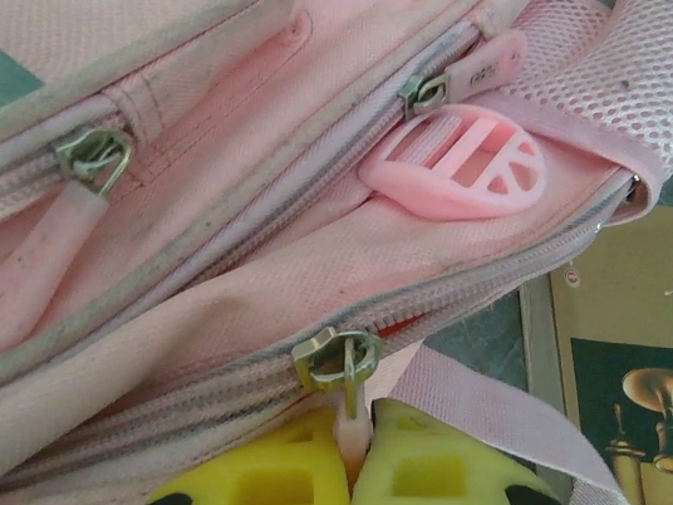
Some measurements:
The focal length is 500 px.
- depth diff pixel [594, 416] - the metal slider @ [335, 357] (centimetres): 9.1
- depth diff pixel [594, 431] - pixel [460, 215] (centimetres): 7.0
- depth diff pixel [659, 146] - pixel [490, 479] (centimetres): 4.4
